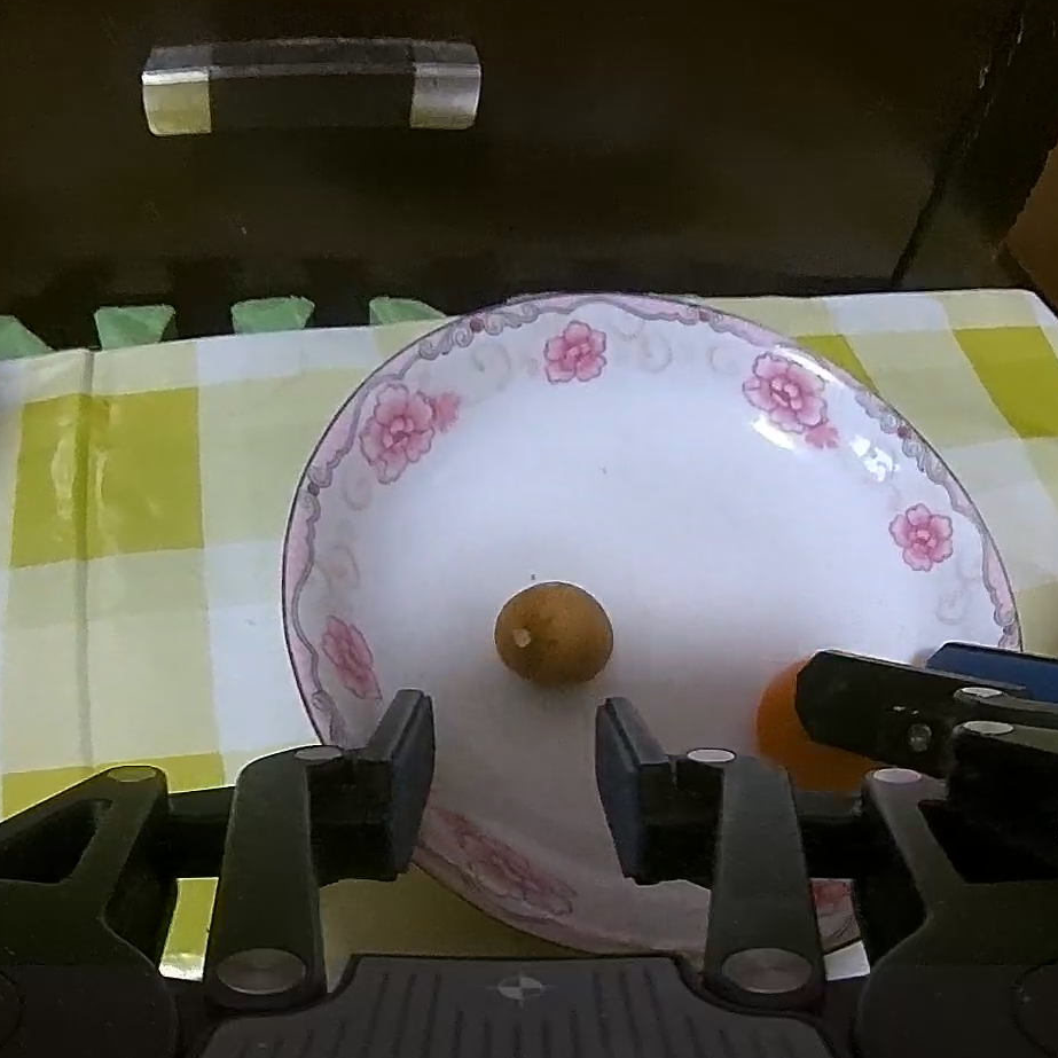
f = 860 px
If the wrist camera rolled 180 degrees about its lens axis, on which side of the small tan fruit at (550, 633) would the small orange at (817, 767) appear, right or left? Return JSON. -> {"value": "left"}
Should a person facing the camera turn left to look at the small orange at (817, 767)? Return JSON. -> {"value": "yes"}
